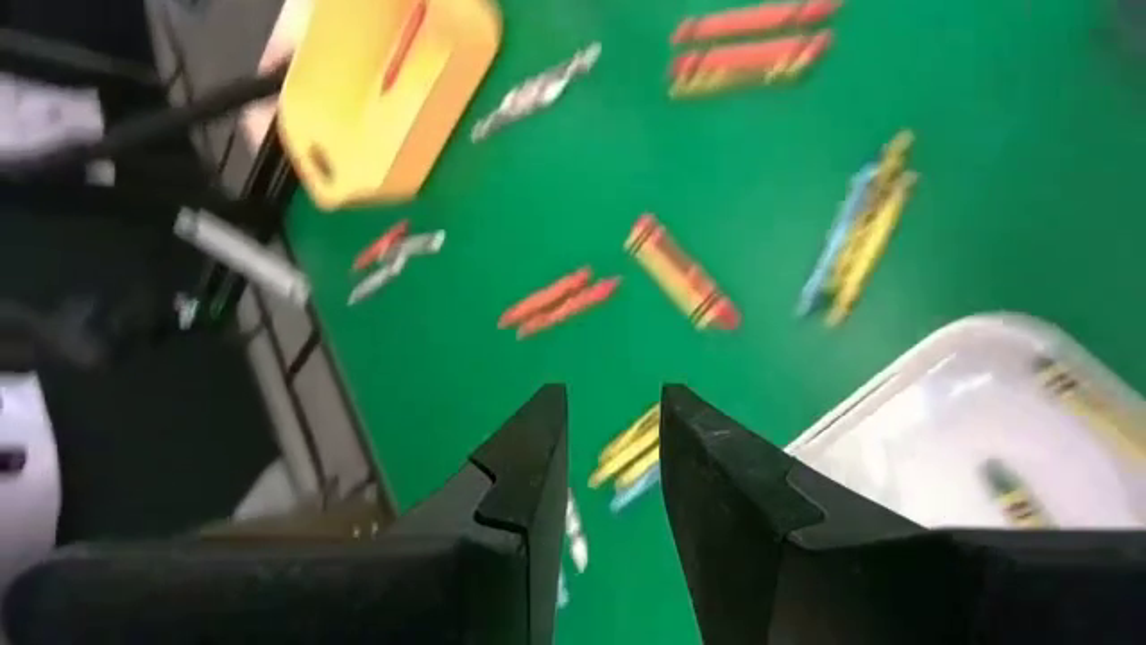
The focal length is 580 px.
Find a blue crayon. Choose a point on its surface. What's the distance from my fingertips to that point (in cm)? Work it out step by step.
Where the fingertips would meet: at (625, 416), depth ≈ 10.9 cm
Blue crayon: at (862, 180), depth ≈ 28.5 cm
Ahead = object depth - fingertip depth = 28.5 - 10.9 = 17.6 cm
Right of the fingertips ≈ 13.4 cm
Down from the fingertips ≈ -8.6 cm
Distance = sqrt(ahead^2 + right^2 + down^2) = sqrt(17.6^2 + 13.4^2 + (-8.6)^2) = 23.7 cm
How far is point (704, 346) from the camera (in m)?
0.349
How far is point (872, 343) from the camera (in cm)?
29.0
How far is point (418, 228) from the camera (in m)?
0.523
